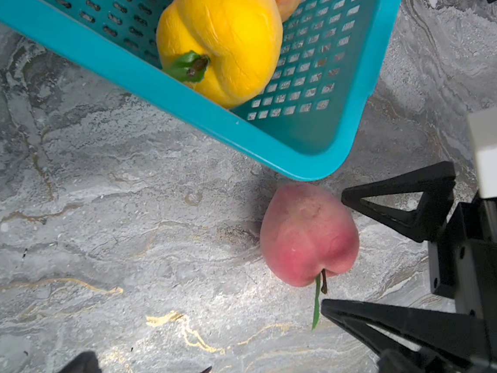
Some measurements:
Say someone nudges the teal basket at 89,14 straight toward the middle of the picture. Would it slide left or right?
right

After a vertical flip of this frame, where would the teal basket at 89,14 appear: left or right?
left

